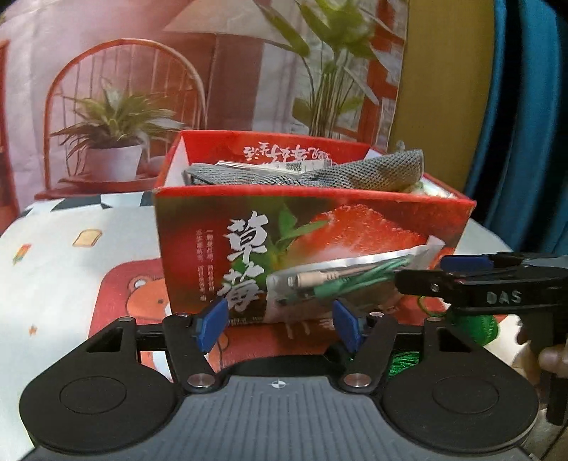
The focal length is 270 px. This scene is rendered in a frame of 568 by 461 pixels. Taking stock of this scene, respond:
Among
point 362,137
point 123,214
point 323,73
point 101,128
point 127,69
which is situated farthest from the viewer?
point 362,137

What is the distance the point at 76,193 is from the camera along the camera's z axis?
20.75 inches

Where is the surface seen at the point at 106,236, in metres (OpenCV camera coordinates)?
(-0.238, 0.004, 0.314)

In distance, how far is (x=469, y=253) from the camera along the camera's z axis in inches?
15.74

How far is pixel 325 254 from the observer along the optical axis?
0.20 m

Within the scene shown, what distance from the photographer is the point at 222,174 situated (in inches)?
11.62

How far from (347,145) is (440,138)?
1.674ft

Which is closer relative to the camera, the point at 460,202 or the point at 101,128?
the point at 460,202

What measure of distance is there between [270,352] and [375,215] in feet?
0.45

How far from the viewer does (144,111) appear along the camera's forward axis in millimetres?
511

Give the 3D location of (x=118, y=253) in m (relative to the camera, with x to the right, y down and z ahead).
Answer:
(-0.199, 0.024, 0.287)

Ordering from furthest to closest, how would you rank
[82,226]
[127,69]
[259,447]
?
[127,69], [82,226], [259,447]

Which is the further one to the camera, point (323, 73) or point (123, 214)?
point (323, 73)

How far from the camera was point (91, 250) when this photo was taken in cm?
28.1

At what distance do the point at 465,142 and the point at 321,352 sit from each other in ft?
2.72

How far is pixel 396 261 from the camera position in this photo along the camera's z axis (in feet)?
0.70

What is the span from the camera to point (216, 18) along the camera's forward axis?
17.22 inches

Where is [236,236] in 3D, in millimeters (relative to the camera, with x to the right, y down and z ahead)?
(-27, 2, 172)

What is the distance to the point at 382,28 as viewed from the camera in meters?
0.53

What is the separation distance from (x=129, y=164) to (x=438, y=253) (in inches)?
25.18

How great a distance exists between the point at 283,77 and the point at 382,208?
51.7 cm

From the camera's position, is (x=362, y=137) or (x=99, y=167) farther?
(x=362, y=137)

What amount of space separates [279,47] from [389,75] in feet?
1.08
